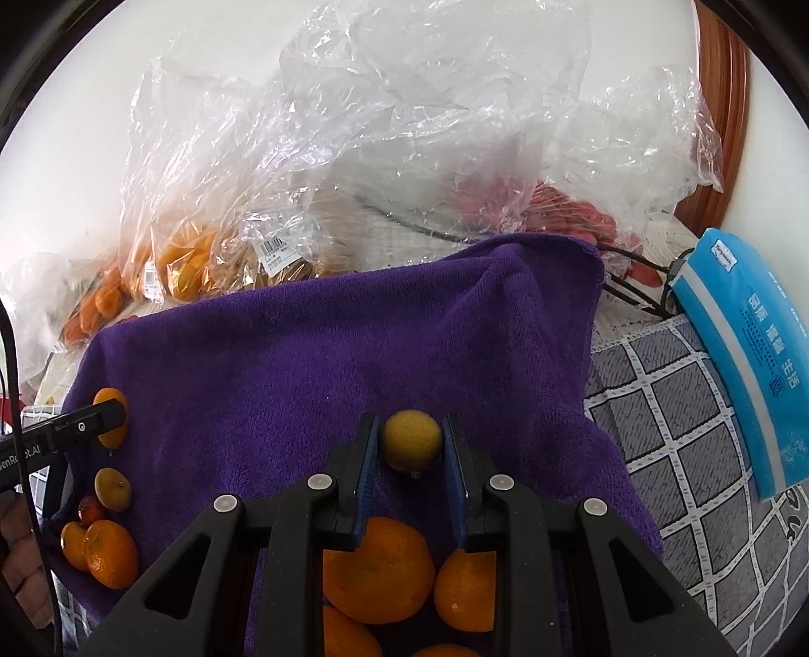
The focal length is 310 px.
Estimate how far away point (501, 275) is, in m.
0.143
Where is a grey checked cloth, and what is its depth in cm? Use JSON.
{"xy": [672, 419], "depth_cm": 11.2}
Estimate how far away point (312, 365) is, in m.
0.159
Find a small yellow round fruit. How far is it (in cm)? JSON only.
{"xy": [411, 439], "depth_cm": 10.6}
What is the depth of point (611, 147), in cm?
17.8
